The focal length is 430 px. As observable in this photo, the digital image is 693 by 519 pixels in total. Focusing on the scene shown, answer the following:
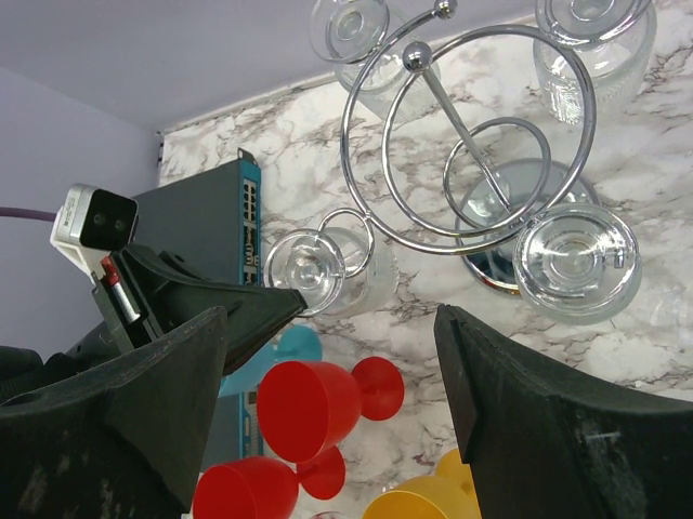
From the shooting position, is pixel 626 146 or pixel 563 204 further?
pixel 626 146

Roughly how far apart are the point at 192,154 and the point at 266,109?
17.7 cm

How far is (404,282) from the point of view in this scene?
512 millimetres

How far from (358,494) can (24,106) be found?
0.75m

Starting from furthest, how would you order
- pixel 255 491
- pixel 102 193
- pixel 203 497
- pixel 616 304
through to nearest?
1. pixel 203 497
2. pixel 255 491
3. pixel 102 193
4. pixel 616 304

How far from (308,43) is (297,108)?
0.10 m

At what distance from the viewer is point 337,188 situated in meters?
0.58

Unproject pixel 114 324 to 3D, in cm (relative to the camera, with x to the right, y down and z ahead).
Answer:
(-14.6, 3.9, 26.1)

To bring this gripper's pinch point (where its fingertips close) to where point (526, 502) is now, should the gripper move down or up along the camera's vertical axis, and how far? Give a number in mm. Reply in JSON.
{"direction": "down", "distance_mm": 25}

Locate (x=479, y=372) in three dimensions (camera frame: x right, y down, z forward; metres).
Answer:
(0.032, 0.027, 0.105)

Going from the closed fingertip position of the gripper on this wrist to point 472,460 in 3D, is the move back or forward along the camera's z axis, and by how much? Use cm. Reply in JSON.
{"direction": "back", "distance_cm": 3.7}

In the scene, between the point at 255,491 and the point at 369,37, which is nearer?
the point at 369,37

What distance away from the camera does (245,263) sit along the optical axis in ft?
1.98

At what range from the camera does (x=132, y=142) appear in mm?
804

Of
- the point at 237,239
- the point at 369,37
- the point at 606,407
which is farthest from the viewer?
the point at 237,239

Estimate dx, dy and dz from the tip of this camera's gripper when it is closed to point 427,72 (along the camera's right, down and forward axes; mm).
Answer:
(43, -111, 55)

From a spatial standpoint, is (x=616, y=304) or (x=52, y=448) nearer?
(x=52, y=448)

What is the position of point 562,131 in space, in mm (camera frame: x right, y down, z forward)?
(225, -139, 445)

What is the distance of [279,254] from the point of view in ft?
0.90

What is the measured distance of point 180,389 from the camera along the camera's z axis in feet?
0.35

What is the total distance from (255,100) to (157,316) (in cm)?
52.4

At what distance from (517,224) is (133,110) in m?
0.76

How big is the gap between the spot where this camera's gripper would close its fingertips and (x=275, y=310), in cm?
12.0

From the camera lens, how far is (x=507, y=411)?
8.6cm

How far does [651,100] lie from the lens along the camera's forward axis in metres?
0.41

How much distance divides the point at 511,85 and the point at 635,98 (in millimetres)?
124

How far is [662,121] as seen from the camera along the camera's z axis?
40.0 centimetres
